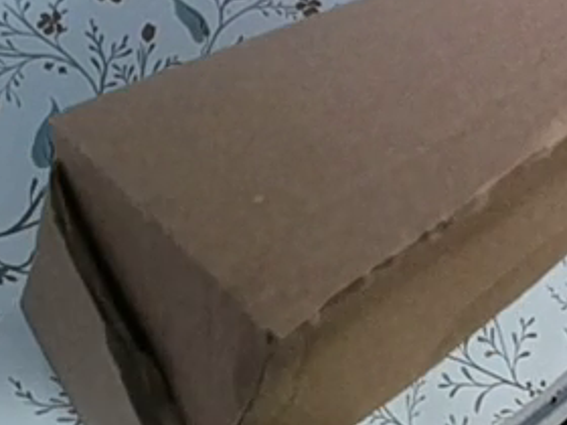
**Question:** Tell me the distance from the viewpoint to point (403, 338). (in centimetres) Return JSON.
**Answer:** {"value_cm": 11.6}

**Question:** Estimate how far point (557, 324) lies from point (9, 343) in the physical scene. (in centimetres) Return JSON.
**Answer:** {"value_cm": 28.7}

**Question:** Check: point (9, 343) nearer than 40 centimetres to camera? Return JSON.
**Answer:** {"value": true}

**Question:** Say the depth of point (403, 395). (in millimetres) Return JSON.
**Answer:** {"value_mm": 320}

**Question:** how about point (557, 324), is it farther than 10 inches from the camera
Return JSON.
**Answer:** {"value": true}

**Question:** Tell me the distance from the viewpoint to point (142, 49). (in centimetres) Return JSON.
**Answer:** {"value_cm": 31.2}

